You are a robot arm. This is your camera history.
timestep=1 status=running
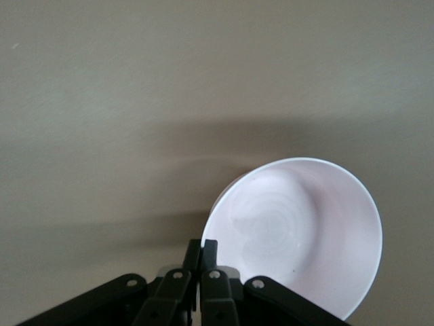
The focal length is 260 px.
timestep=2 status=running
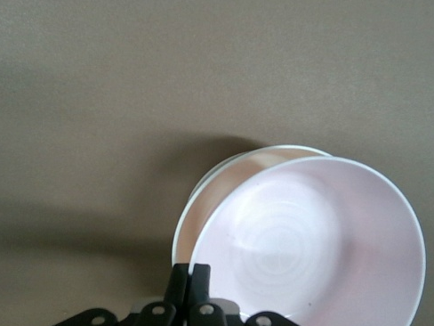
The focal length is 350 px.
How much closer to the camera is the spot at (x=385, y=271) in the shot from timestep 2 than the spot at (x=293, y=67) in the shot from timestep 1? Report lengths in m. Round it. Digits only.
0.03
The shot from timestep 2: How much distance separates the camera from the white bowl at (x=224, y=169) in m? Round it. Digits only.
0.20
